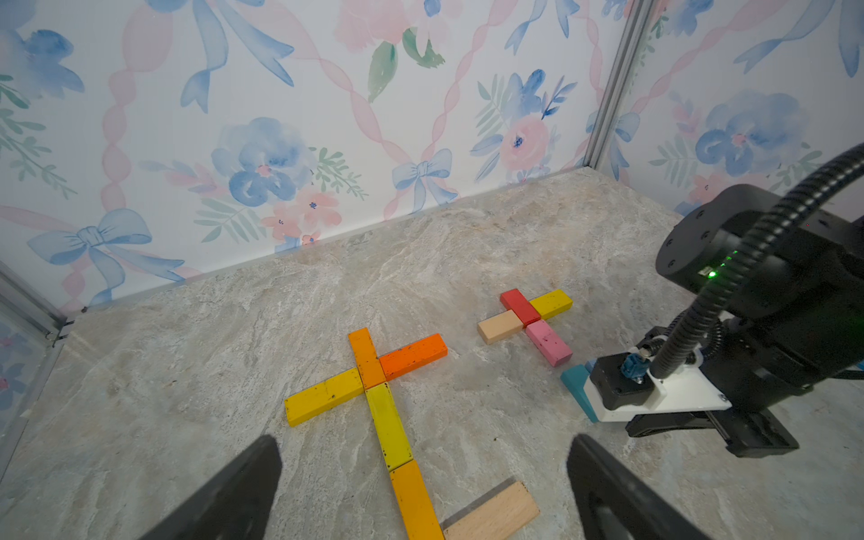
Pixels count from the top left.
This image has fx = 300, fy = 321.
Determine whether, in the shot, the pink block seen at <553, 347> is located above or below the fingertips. Above.
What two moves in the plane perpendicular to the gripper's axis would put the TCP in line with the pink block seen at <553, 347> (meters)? right: 0.171; down: 0.178
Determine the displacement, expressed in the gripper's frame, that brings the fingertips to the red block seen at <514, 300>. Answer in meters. right: 0.136; down: 0.157; forward: 0.335
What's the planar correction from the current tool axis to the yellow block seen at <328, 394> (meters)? left: 0.117; down: 0.198
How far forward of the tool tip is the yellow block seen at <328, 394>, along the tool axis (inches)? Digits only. 7.9
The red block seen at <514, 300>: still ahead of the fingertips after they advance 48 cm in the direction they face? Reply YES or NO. NO.
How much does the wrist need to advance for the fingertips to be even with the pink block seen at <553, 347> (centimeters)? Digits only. 25.7
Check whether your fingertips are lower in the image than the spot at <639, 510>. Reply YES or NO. NO.
